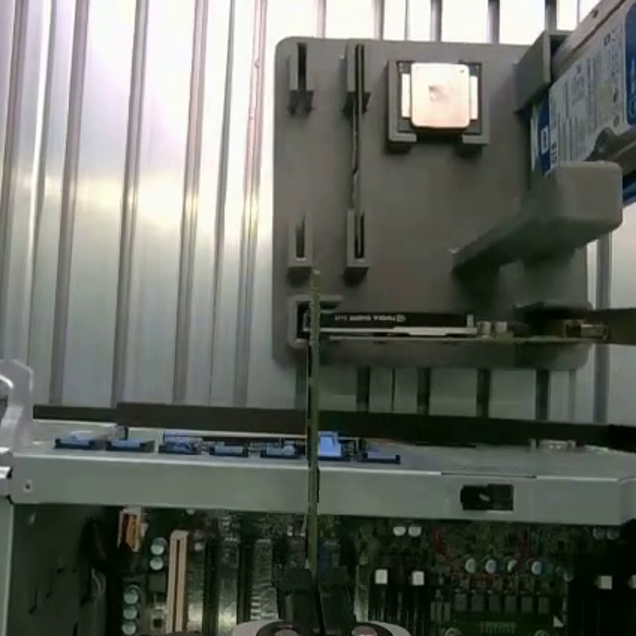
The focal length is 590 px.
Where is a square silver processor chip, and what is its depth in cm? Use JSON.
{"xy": [439, 98], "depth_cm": 37.4}
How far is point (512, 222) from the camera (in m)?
0.295
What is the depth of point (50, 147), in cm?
38.4
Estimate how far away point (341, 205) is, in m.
0.381
